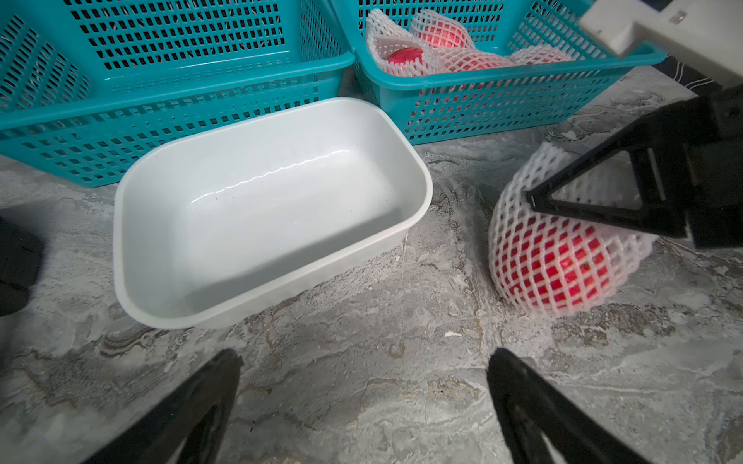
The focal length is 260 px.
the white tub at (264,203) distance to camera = 27.9 centimeters
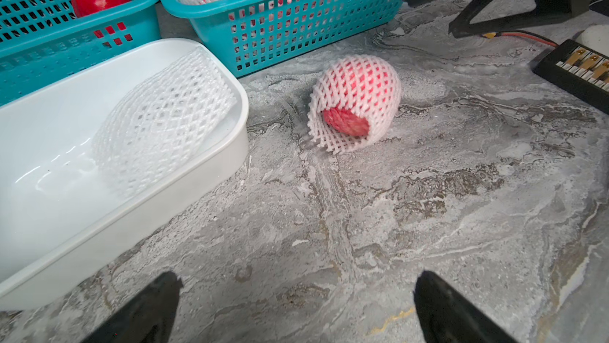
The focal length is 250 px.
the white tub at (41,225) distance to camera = 22.3 centimeters
